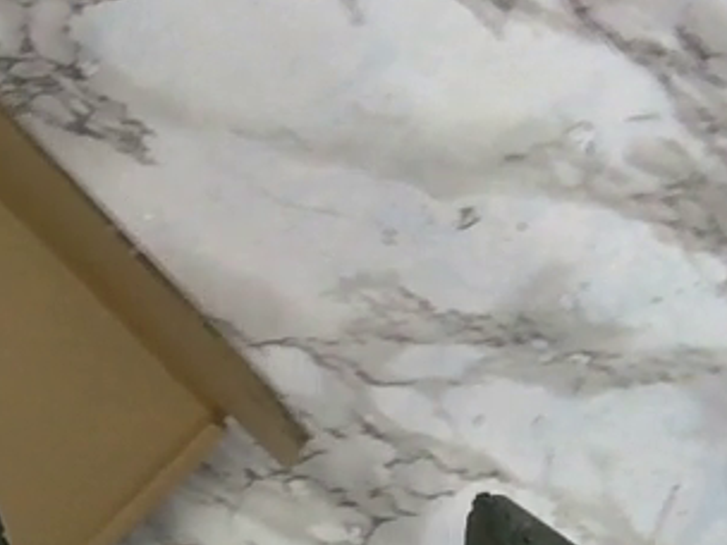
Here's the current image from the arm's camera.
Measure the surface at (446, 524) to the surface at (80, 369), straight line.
12.5 cm
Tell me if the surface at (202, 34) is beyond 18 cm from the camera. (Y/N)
Y
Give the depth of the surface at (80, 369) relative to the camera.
32.2 cm
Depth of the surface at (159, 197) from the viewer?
33.5 cm
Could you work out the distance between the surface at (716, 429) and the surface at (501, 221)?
9.3 cm
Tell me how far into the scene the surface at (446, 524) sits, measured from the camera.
32.2 cm
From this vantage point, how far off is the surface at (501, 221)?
34.0 cm
